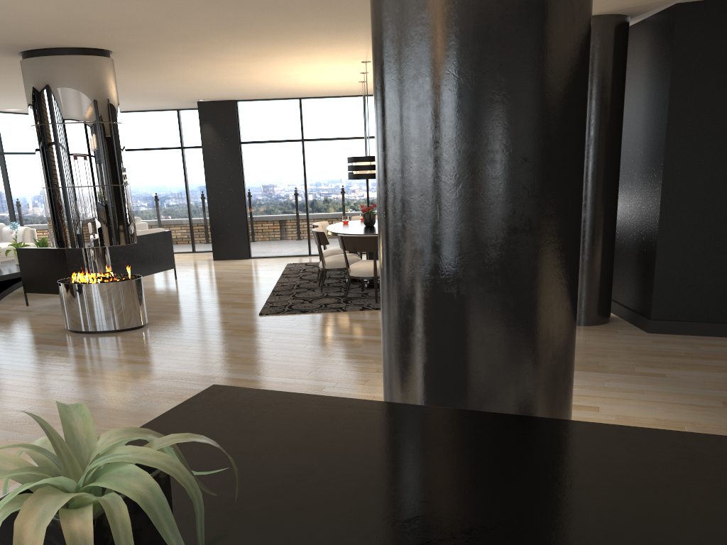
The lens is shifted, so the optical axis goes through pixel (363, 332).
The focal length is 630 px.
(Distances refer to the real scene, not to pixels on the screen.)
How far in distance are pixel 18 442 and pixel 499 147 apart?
341 cm

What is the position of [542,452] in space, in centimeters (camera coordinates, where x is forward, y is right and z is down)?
(114, 33, 22)

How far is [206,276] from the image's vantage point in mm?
9749

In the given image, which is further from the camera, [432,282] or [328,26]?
[328,26]

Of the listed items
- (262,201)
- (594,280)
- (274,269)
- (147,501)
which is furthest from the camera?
(262,201)

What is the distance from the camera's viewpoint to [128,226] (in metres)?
6.36

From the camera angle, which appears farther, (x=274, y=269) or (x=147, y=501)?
(x=274, y=269)

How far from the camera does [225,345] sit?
5881 millimetres

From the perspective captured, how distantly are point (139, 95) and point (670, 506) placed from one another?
33.5 ft

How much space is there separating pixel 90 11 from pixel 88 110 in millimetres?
1542

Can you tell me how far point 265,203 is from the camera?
11.3m

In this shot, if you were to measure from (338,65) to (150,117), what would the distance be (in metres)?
5.92

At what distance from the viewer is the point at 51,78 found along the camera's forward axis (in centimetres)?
584

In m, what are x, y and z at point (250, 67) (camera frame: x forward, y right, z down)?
(7.32, -1.32, -3.10)

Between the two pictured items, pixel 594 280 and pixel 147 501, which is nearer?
pixel 147 501

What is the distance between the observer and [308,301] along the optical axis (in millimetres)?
7536

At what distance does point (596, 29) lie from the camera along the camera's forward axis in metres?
5.36

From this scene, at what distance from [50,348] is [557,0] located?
551cm

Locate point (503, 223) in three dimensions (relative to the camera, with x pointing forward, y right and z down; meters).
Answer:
(2.24, 0.50, -0.39)

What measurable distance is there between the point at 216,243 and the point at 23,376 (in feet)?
21.1

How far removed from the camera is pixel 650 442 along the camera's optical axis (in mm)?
1166

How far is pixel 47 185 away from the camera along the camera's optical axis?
20.2 feet

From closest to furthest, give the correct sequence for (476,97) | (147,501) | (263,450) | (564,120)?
(147,501) < (263,450) < (476,97) < (564,120)
